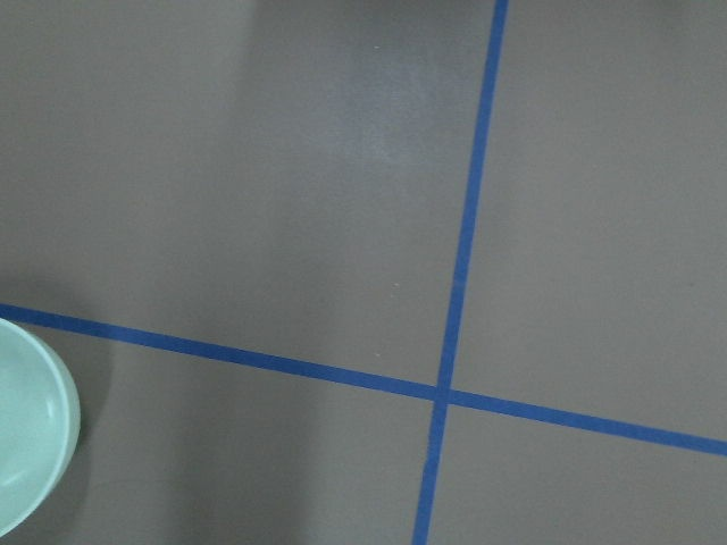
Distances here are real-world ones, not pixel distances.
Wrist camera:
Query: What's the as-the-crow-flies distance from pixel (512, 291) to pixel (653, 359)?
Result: Looks like 10.9 centimeters.
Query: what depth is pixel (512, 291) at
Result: Looks like 36.9 centimeters.
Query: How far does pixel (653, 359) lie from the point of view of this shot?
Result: Estimated at 36.6 centimeters.
